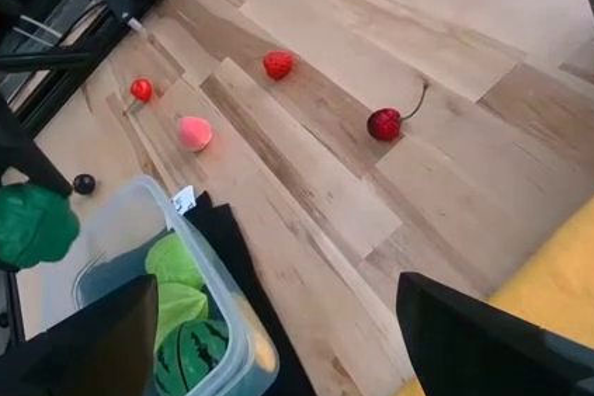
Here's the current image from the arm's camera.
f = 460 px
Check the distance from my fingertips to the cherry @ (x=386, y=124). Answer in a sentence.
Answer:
I estimate 24.0 centimetres.
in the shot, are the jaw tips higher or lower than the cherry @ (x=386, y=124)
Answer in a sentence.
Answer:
The jaw tips are lower in the shot.
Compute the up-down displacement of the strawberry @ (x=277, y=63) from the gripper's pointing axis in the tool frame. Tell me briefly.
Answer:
Looks like 3.9 centimetres up.
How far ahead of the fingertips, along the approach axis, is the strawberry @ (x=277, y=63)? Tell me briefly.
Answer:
33.1 centimetres from the fingertips.
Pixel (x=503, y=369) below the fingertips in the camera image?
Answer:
Yes.
